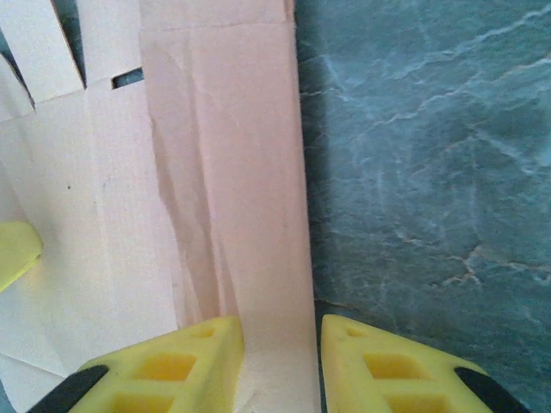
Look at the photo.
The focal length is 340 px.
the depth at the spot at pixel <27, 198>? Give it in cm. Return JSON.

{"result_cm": 17.1}

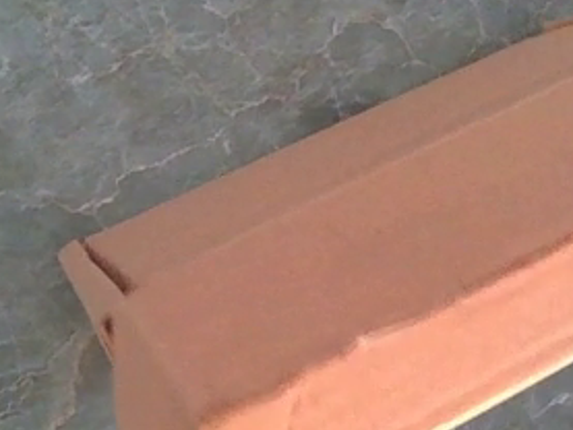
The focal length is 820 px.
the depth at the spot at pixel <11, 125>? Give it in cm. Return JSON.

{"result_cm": 20.3}

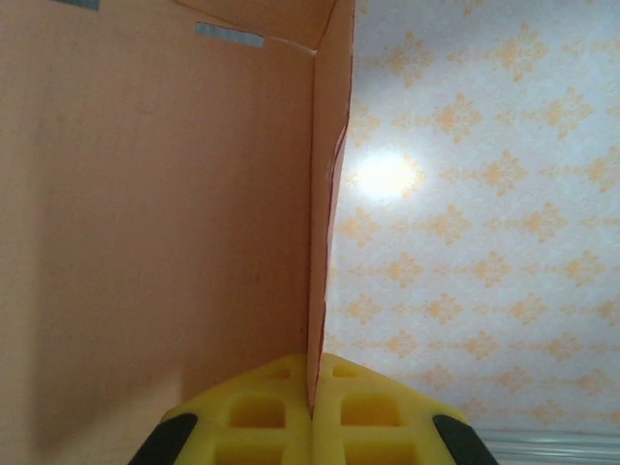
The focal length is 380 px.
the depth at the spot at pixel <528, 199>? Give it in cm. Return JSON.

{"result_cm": 48.6}

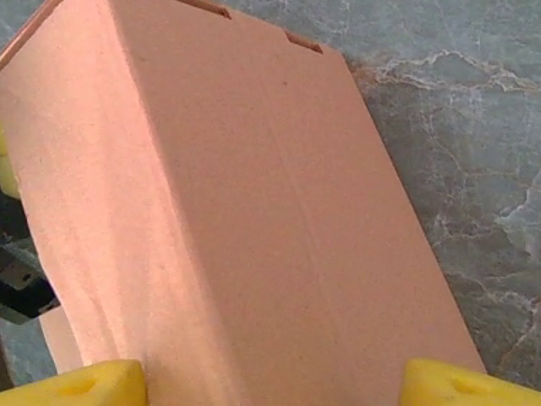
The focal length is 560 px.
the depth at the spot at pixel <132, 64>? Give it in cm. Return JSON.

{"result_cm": 9.4}

